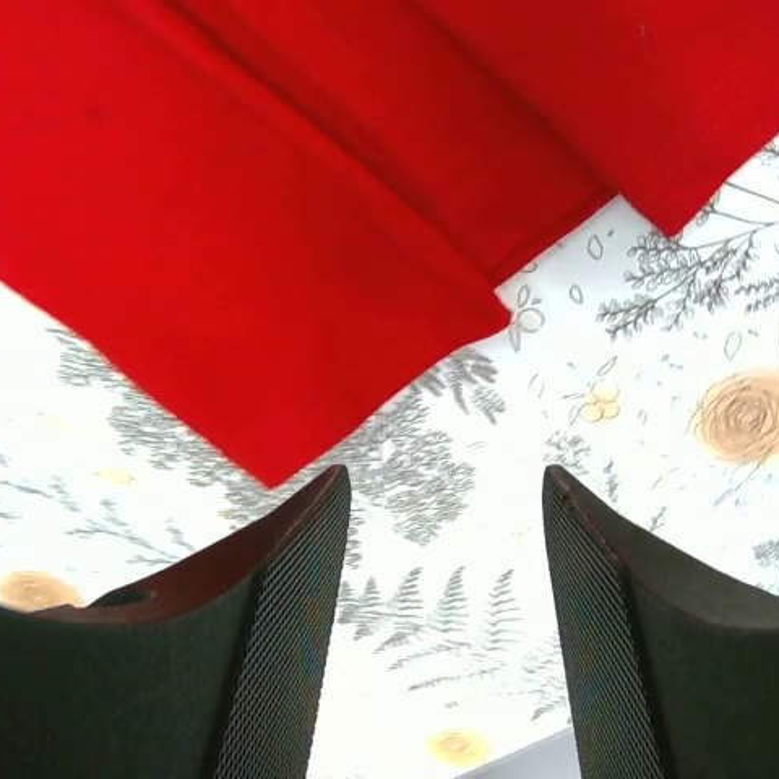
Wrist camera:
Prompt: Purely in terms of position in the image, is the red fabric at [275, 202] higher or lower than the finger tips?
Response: The red fabric at [275, 202] is higher in the image.

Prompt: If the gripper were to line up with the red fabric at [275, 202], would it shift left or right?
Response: I'm going with left.

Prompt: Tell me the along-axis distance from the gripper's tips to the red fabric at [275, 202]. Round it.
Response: Close to 8 cm.

